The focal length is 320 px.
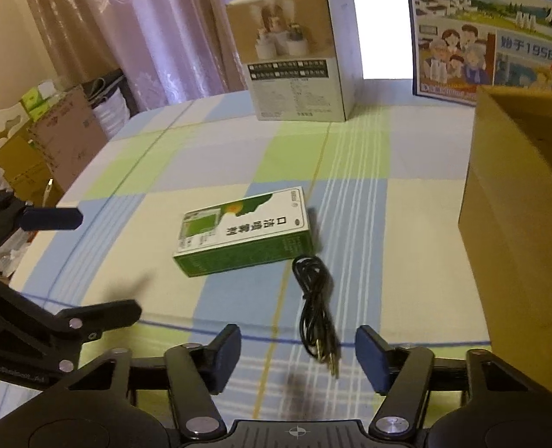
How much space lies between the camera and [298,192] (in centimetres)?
27.2

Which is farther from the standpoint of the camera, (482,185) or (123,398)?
(482,185)

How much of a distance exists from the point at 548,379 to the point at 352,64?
1.364ft

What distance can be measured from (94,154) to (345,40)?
44.44 inches

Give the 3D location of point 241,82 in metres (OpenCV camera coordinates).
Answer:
(-0.153, -0.613, 1.308)

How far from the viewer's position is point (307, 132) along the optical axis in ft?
1.301

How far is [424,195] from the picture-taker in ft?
0.912

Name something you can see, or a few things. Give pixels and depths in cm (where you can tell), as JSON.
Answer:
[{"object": "coiled black cable", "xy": [315, 305]}, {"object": "blue milk carton panel", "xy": [489, 28], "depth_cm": 28.2}, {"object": "white product box", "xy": [298, 50], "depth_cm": 34.7}]

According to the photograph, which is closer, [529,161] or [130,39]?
[529,161]

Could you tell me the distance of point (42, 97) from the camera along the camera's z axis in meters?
0.975

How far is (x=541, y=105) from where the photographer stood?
0.147 metres

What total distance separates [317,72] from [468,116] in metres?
0.205

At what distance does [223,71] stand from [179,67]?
210 mm

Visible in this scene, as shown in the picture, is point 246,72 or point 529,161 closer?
point 529,161

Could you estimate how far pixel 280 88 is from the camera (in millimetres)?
398

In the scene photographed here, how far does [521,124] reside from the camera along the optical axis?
0.160 meters

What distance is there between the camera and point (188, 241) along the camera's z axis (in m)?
0.263

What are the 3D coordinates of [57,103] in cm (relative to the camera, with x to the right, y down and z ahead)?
(-79.6, -45.7, 92.8)
